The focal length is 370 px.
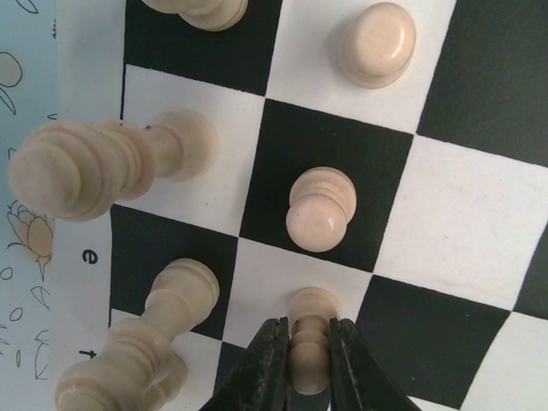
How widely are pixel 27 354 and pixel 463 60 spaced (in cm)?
16.5

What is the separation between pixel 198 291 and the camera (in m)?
0.101

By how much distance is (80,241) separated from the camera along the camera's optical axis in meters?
0.115

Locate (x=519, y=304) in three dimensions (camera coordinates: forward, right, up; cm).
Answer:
(9.2, 6.4, -2.6)

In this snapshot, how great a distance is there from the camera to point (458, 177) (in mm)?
86

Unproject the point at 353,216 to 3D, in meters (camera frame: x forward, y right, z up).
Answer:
(0.094, 0.020, -0.003)

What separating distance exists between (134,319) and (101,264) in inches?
1.53

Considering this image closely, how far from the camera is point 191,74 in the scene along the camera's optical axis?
93 mm

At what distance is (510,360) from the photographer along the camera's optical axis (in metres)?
0.097

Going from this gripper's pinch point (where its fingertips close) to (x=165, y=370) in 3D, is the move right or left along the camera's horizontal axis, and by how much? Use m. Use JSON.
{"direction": "left", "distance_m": 0.033}

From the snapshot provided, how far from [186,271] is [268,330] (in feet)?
0.107

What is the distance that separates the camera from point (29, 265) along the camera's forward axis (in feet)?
0.408

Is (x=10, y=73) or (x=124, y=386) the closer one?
(x=124, y=386)

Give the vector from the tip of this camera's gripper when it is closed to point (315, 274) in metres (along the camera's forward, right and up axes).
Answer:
(0.006, 0.003, 0.015)

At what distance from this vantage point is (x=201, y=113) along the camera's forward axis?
0.095 m

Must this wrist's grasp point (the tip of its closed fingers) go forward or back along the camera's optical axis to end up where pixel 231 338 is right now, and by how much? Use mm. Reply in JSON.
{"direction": "forward", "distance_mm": 20}

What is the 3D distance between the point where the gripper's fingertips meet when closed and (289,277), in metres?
0.017

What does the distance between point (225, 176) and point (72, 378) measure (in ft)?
0.178

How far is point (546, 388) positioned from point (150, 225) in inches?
4.74

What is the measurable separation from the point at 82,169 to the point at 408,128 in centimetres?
6.8

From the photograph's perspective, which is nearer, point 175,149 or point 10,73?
point 175,149

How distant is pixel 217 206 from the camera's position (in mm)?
101

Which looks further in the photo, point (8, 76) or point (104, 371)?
point (8, 76)

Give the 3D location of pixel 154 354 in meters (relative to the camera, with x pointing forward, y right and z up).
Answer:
(0.080, -0.025, -0.031)

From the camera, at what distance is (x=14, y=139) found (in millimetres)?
111
